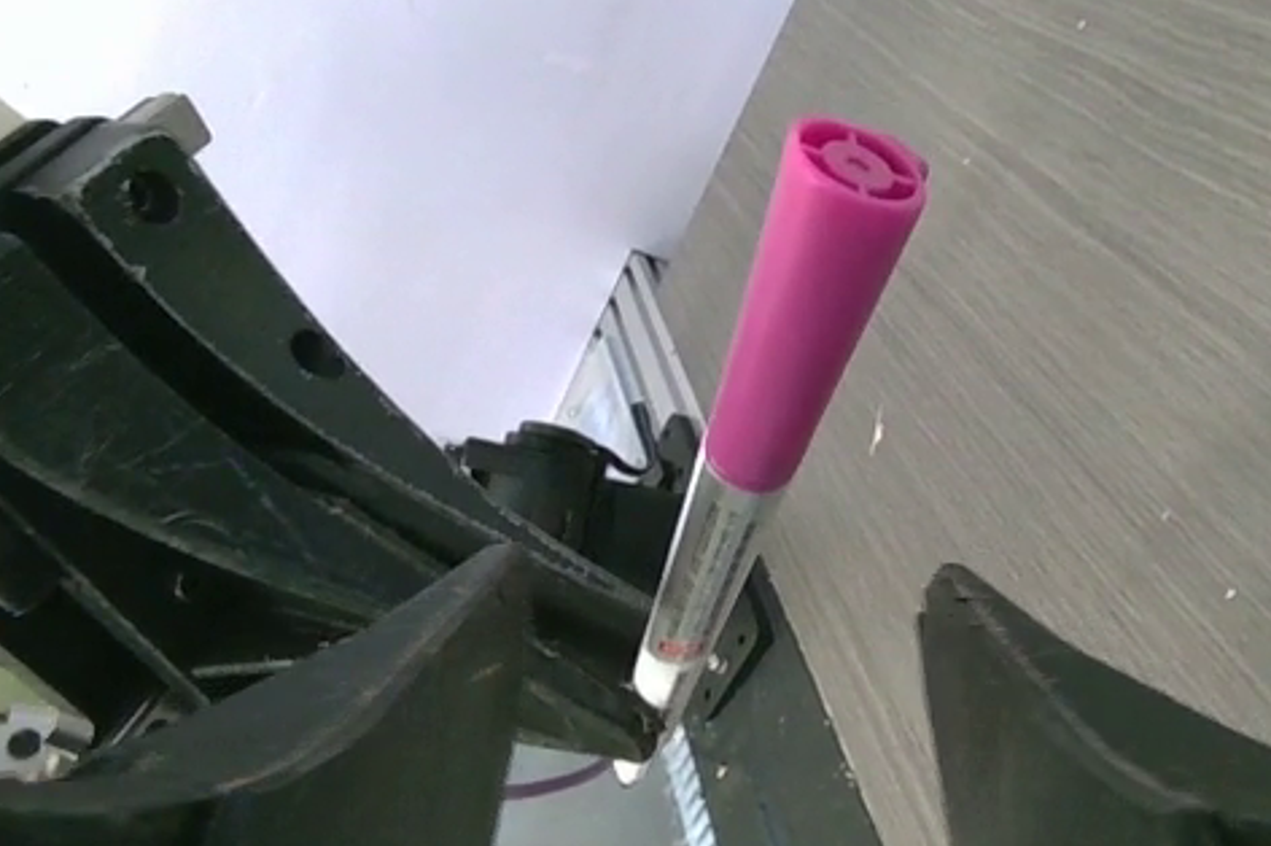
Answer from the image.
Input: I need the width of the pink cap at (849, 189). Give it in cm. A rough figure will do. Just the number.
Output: 1
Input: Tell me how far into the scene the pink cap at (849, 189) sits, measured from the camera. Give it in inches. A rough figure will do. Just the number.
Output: 3
